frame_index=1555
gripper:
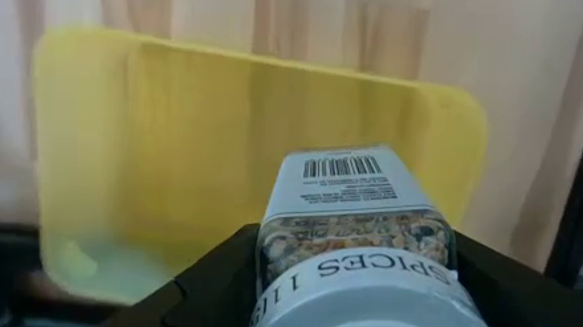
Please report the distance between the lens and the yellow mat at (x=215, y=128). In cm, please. About 25.4 cm.
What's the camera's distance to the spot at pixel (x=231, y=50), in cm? About 23.8 cm.
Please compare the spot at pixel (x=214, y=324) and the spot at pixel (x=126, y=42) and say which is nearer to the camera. The spot at pixel (x=214, y=324).
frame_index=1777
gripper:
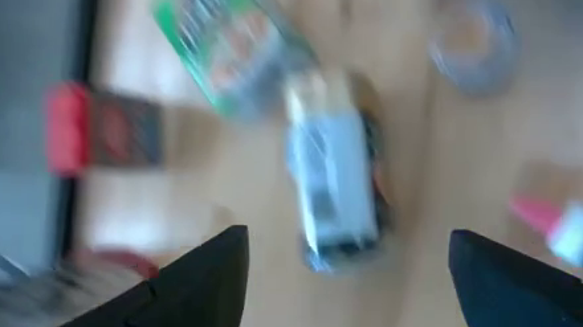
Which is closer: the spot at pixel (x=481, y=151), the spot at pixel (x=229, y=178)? The spot at pixel (x=481, y=151).
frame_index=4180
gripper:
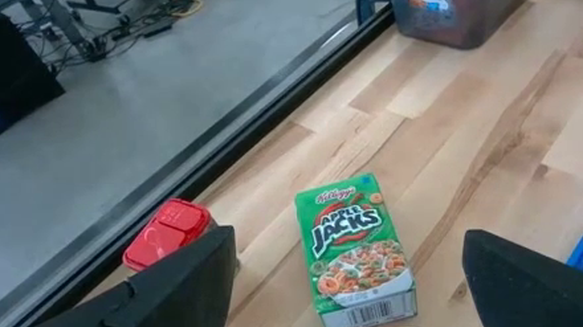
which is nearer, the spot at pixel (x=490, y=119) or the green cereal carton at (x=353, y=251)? The green cereal carton at (x=353, y=251).
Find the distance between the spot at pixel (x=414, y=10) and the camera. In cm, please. About 55.4 cm.
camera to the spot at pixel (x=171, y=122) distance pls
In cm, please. About 231.1 cm.
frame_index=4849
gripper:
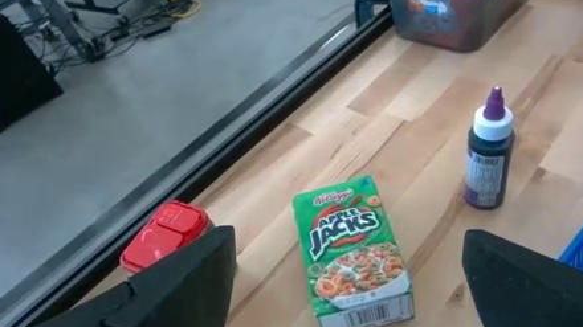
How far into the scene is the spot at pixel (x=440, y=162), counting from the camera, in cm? About 42.9 cm.
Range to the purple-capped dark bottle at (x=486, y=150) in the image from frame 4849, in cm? About 32.8 cm.
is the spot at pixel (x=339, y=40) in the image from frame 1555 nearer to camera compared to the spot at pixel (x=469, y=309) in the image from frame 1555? No.
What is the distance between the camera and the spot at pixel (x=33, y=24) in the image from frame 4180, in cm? About 296.6 cm.
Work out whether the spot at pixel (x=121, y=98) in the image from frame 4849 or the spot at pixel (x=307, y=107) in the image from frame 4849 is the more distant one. The spot at pixel (x=121, y=98) in the image from frame 4849.
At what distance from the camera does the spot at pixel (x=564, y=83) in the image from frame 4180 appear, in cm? About 45.6 cm.
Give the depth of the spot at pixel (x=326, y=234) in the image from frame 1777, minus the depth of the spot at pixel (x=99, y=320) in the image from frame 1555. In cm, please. -5.1 cm.
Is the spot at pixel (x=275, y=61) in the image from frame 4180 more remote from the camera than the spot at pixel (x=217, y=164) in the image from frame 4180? Yes.
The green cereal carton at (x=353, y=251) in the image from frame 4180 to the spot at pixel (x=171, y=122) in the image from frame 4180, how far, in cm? About 210.9 cm.
